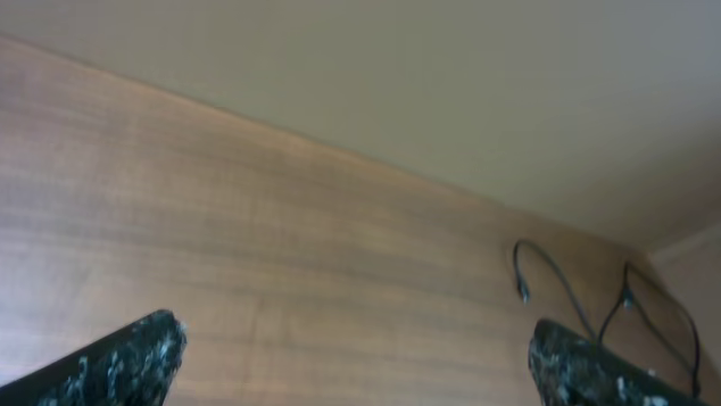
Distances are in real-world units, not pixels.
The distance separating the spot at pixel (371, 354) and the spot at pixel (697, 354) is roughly seventy-eight centimetres.
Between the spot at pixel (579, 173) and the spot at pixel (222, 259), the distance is sixty-four centimetres.
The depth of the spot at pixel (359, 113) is fifty-seven centimetres.
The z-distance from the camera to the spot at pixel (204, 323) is thirty-seven centimetres.
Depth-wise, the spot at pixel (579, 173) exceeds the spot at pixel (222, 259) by twenty-seven centimetres.
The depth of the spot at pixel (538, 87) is fifty-three centimetres.
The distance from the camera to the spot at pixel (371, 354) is forty-three centimetres.
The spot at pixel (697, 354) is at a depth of seventy-six centimetres.
